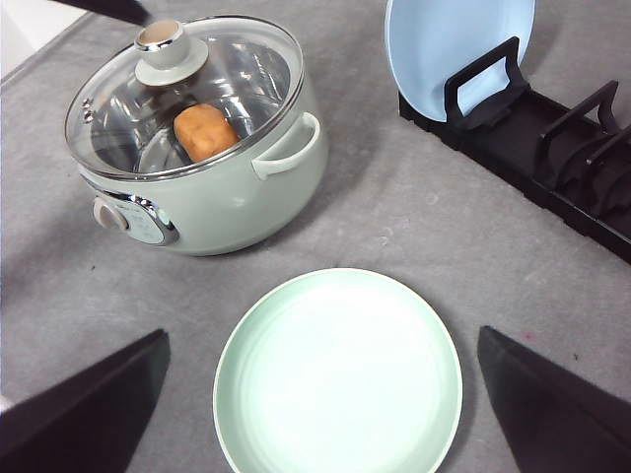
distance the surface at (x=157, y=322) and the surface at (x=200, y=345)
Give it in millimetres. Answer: ~58mm
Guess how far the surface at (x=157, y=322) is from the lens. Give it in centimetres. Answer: Roughly 44.8cm.
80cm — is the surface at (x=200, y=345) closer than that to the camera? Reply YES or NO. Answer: YES
